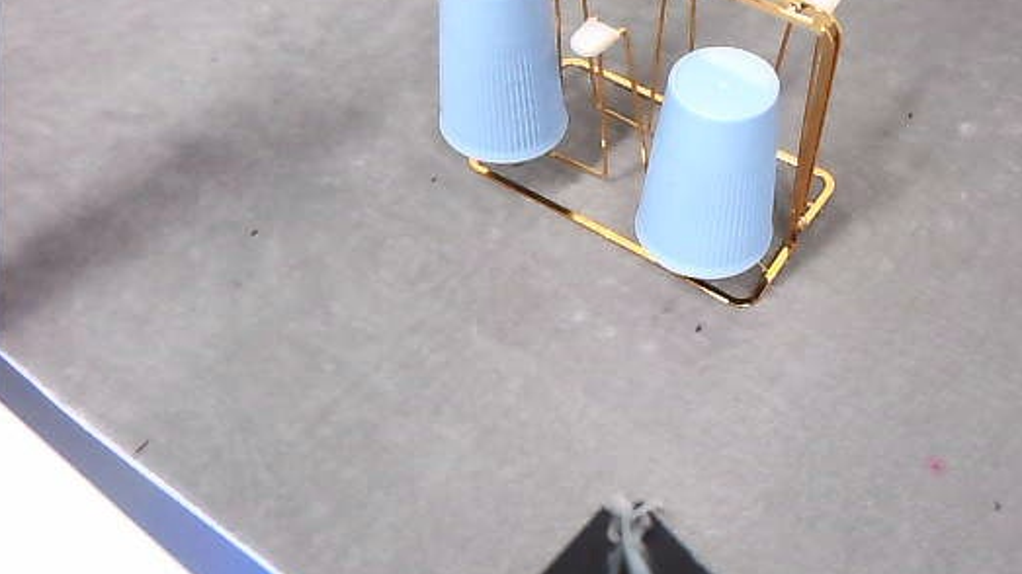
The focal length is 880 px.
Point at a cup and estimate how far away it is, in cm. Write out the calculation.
Position in the image: (503, 102)
Opposite edges: (440, 51), (555, 51)
Apparent span = 555 − 440 = 115 px
Real span ≈ 6.3 cm
Depth = focal length × real span / apparent span = 880 × 6.3 / 115 = 48.2 cm
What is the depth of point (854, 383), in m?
0.519
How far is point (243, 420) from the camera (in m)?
0.508
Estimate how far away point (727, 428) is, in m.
0.506
